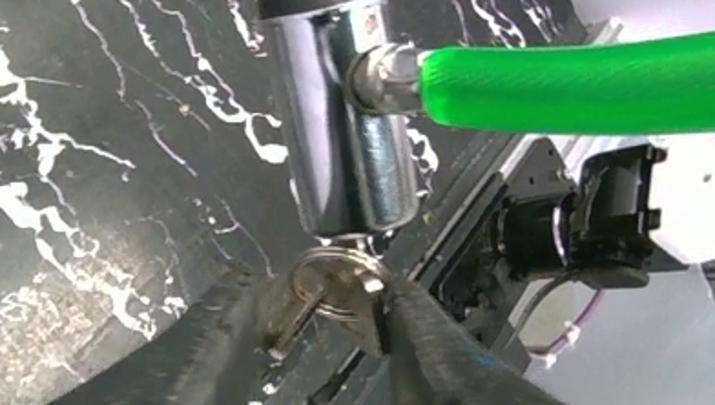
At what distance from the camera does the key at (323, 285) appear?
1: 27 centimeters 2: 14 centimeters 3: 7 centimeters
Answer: 2
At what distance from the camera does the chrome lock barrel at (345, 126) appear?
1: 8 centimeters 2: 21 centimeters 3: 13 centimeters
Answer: 3
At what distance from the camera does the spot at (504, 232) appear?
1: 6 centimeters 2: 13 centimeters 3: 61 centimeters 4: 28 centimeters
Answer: 3
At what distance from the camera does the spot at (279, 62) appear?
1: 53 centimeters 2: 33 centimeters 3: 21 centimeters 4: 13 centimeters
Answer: 4
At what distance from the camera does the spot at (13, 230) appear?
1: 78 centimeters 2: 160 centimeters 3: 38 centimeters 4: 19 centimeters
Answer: 3
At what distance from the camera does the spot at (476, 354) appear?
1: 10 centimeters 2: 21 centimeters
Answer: 1
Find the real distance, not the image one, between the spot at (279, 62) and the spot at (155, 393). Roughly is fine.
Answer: 6 centimeters.
